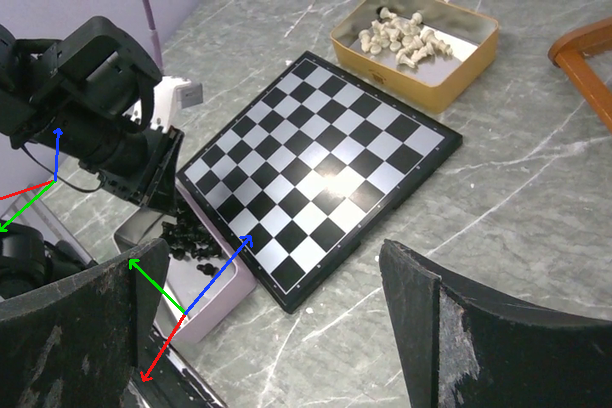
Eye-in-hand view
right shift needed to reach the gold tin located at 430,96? yes
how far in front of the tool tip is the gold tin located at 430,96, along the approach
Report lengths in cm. about 29.6 cm
